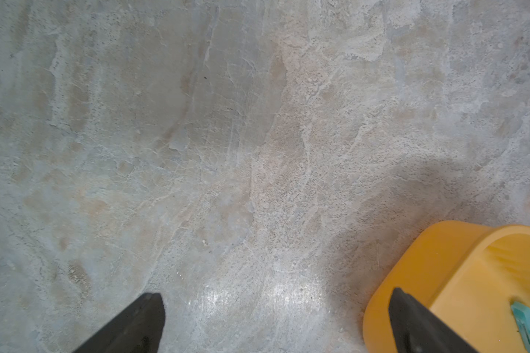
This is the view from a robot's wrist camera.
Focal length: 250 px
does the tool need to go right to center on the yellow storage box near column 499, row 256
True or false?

true

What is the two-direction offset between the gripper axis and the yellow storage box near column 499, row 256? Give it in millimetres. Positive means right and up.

(203, -88)

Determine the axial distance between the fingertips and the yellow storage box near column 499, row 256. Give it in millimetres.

102

